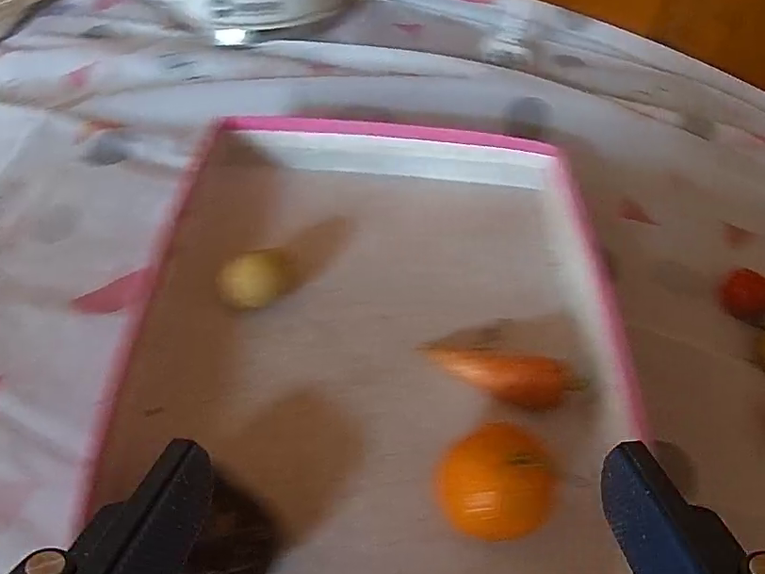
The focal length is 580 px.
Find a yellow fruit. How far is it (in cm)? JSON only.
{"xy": [255, 278], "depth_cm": 23.3}
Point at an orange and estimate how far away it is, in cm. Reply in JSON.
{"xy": [496, 478], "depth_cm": 17.4}
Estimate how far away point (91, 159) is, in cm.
30.6
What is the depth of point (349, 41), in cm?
42.8
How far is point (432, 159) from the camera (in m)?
0.311
